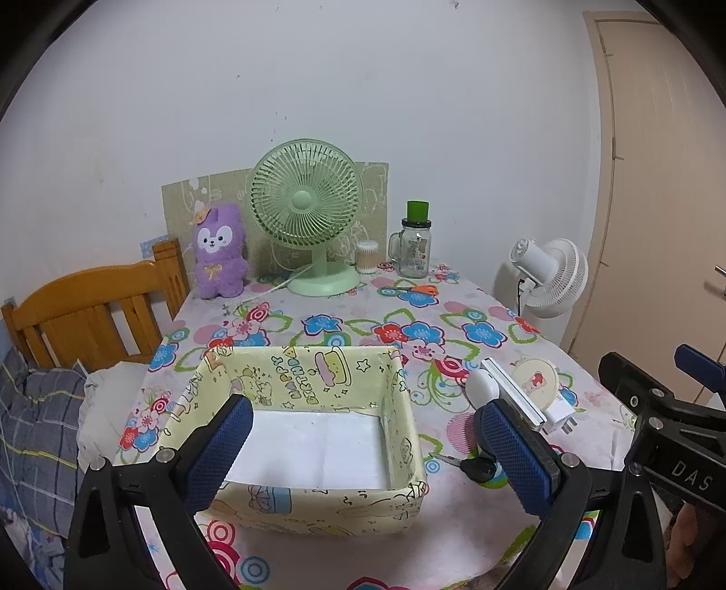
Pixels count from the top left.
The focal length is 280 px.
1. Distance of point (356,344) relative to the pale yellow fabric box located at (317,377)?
approximately 16.5 cm
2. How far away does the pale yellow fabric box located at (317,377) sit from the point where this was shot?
approximately 27.6 cm
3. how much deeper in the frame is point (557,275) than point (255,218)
approximately 24.6 cm
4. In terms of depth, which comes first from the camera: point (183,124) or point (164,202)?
point (183,124)
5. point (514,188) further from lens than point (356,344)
yep
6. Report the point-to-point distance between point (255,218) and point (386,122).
approximately 42.7 cm
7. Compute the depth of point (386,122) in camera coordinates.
approximately 59.5 cm
